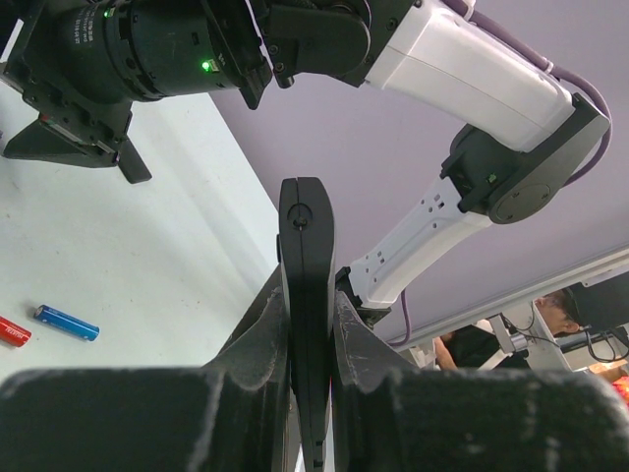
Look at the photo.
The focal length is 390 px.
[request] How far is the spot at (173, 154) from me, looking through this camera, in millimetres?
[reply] 513
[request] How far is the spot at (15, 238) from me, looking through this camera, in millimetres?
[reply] 266
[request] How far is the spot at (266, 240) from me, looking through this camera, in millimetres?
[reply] 667
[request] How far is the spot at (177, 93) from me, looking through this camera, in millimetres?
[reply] 234
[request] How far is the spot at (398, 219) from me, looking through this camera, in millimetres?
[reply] 828
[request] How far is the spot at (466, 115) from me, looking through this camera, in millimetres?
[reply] 286
